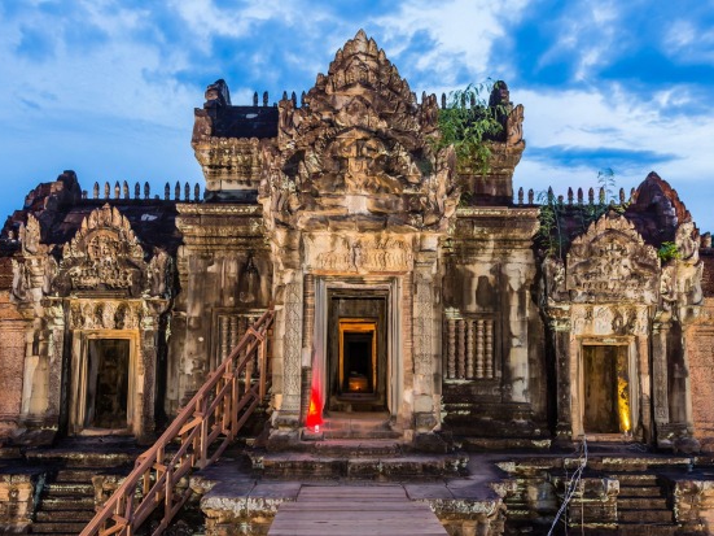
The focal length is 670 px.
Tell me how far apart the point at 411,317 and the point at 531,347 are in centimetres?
328

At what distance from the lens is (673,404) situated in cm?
1139

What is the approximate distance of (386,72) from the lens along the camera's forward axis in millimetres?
9694

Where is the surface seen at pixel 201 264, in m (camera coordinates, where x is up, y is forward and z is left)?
(0.07, 11.42, 2.67)

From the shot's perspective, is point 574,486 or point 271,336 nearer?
point 574,486

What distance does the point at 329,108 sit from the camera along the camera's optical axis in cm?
945

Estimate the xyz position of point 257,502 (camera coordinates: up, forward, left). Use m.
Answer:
(-2.51, 7.11, 1.07)

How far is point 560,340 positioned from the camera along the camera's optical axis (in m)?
11.2

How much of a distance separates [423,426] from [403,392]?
512 millimetres

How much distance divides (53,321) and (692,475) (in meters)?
10.4

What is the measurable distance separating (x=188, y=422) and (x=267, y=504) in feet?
10.3

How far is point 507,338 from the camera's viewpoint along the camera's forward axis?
11.3 meters

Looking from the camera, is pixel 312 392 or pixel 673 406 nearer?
pixel 312 392

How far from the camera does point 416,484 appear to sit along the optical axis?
25.8ft

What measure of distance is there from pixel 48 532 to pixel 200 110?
7.79 metres

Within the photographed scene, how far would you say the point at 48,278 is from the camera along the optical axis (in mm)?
11130

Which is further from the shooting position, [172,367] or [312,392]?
[172,367]

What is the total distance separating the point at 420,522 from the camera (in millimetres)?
5969

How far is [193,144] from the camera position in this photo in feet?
41.2

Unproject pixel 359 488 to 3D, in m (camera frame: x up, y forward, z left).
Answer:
(-2.46, 7.46, -0.03)

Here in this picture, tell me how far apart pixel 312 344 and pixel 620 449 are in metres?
5.67
